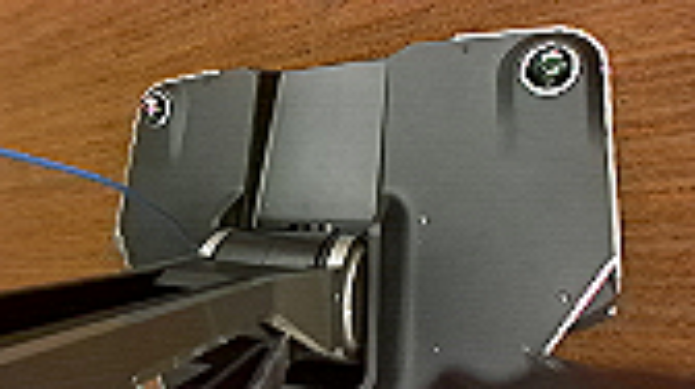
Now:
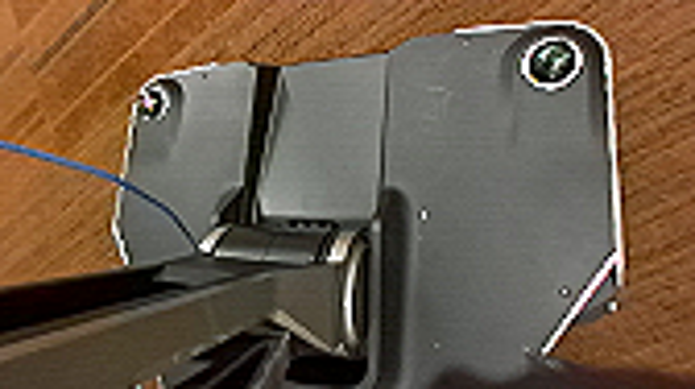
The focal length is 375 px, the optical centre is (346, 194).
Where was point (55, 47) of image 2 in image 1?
out of view
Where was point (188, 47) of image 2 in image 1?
out of view
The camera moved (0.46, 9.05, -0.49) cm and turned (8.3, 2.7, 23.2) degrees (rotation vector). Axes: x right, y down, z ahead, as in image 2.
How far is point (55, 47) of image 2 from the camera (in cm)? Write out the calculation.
Match in image 1: out of view, so can't triangulate
Depth ≈ 104.4 cm
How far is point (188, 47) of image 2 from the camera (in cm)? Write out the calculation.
Match in image 1: out of view, so can't triangulate
Depth ≈ 87.8 cm
